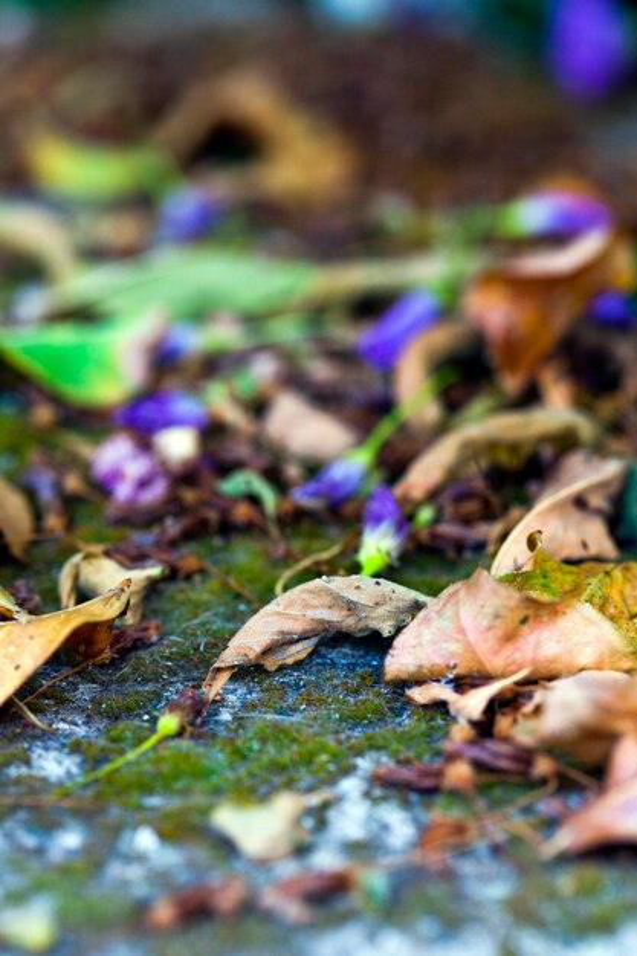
Q1. I need to know: is the brown dry leaf at (504, 636) over 0.1 meters from the camera? Write 1 for yes and 0 for no.
A1. 1

Q2. camera to the green leaf at (190, 284) distance pls
Reply in plain English.
A2. The green leaf at (190, 284) sits about 0.459 meters away.

Q3. Which of the spot at pixel (306, 706) and the purple flower at (552, 214) is the camera farther from? Reply in plain English.
A3. It's the purple flower at (552, 214).

